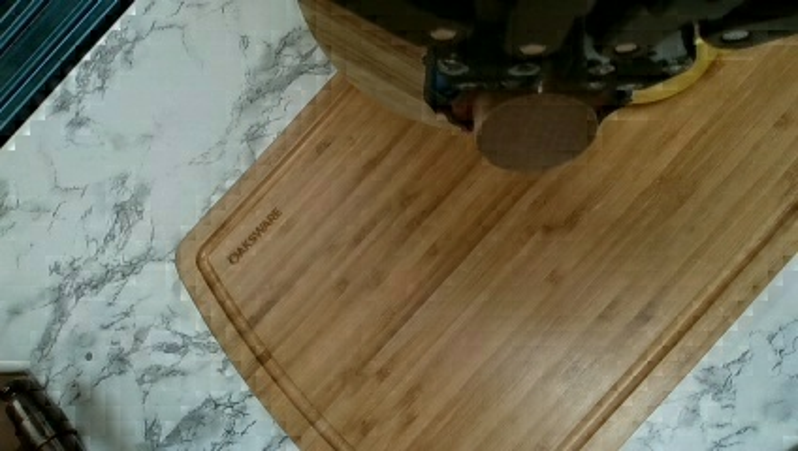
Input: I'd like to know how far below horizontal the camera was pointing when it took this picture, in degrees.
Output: 70°.
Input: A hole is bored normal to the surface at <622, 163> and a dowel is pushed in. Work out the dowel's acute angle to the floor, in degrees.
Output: 88°.
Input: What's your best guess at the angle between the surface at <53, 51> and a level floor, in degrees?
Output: 3°.
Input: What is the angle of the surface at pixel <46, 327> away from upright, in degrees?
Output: 90°.
